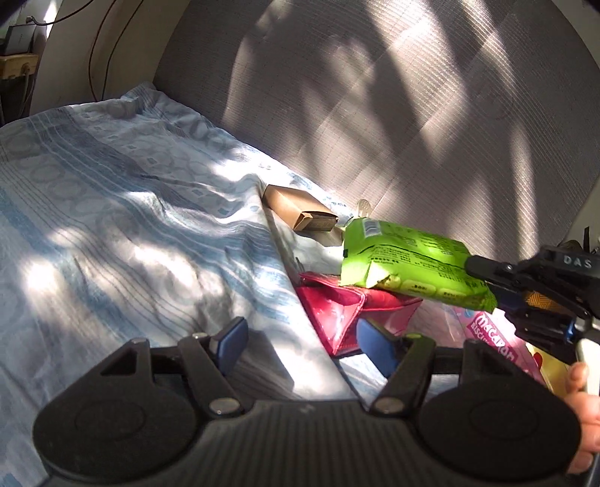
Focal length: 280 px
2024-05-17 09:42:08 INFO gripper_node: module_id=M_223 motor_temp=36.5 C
Question: Is it the point at (374,334) or the red pouch near (348,318) that's farther from the camera?
Answer: the red pouch near (348,318)

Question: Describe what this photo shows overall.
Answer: A black gripper with two jaws is held over a bed or similar surface covered with a patterned sheet. Several items lie on it, including a bright green packet, a red pouch and a small brown box, and part of a hand and another black device show at the right. Sunlight and shadows fall across the sheet and the quilted grey surface behind it.

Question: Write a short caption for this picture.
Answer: A gripper reaches toward packets and pouches on a sunlit patterned sheet.

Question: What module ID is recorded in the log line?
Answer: The module ID is M_223.

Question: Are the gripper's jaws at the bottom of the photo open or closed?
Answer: The jaws are open, with a wide gap between them.

